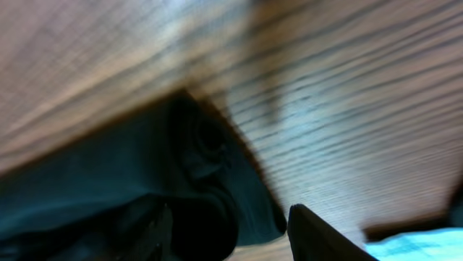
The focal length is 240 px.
What is the Euclidean distance from the gripper fingertips to the black fabric near (164, 158) in millimetres? Format: JSON
Answer:
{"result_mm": 48}
